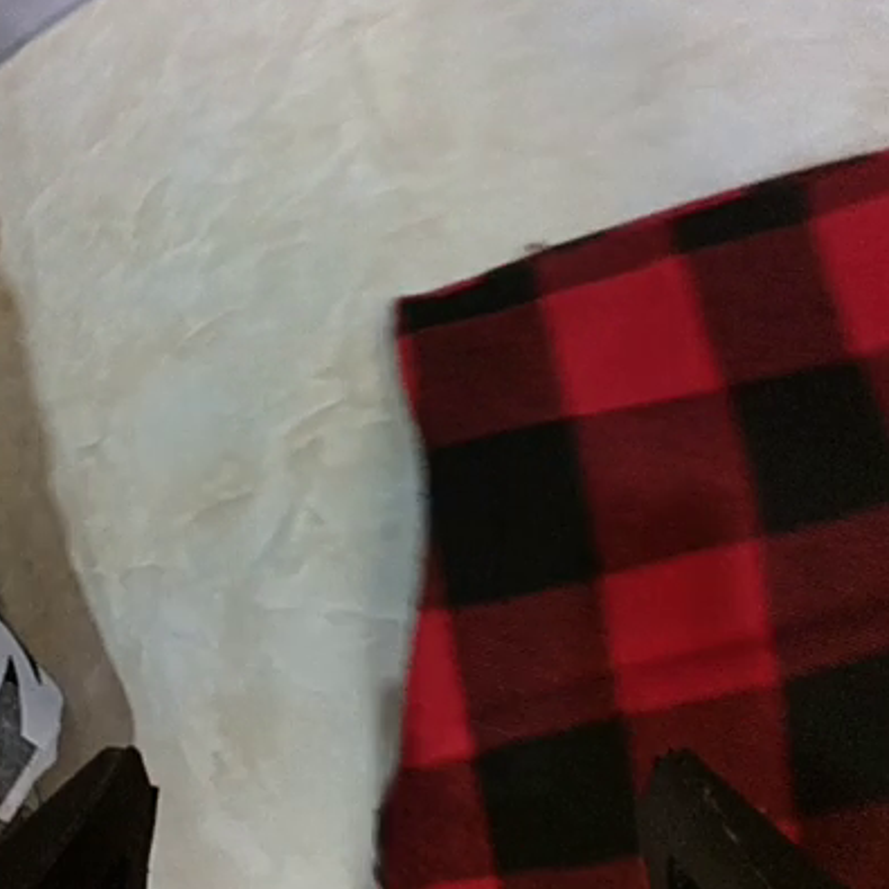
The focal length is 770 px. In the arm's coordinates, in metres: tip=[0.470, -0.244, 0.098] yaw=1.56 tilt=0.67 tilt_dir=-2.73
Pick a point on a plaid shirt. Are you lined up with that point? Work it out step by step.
Plaid shirt: at (770, 444)
Going straight down, the gripper lands at: (511, 672)
Offset right in the picture ≈ 0.065 m
Offset up in the picture ≈ 0.055 m
Picture right, in the arm's axes = (cos(yaw), sin(yaw)) = (cos(1.56), sin(1.56)) = (0.011, 1.000)
Picture up, in the arm's axes = (-sin(yaw), cos(yaw)) = (-1.000, 0.011)
Move = offset right × picture right + offset up × picture up = 0.065 × (0.011, 1.000) + 0.055 × (-1.000, 0.011) = (-0.054, 0.066) m
Target = tip + move = (0.470, -0.244) + (-0.054, 0.066) = (0.416, -0.178) m
Length of the move = √((-0.054)² + 0.066²) = 0.085 m
Lined up (within 0.02 m)? 0.085 ≥ 0.02, so no
